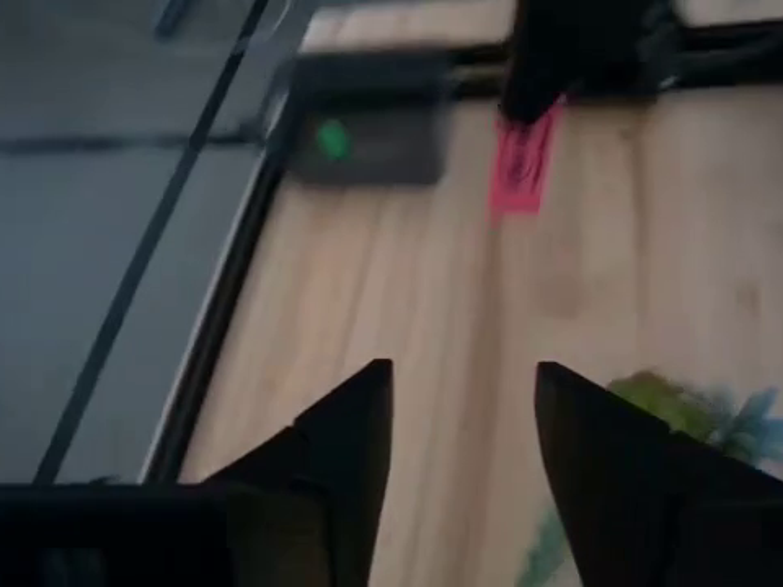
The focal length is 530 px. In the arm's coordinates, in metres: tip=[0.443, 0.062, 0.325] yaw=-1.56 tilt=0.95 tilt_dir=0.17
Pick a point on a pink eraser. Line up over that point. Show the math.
Pink eraser: at (526, 141)
Where the gripper would land: (545, 568)
Error right in the picture ≈ 0.020 m (measured parallel to the ground, though from here the point appears left of the landing spot)
Error up in the picture ≈ 0.113 m
Picture right, in the arm's axes = (cos(yaw), sin(yaw)) = (cos(-1.56), sin(-1.56)) = (0.011, -1.000)
Picture up, in the arm's axes = (-sin(yaw), cos(yaw)) = (1.000, 0.011)
Move = error right × picture right + error up × picture up = 0.020 × (0.011, -1.000) + 0.113 × (1.000, 0.011) = (0.113, -0.019) m
New position = tip + move = (0.443, 0.062) + (0.113, -0.019) = (0.556, 0.043) m
Distance to move = √(0.113² + (-0.019)²) = 0.115 m
Lined up already (within 0.02 m)? 0.115 ≥ 0.02, so no
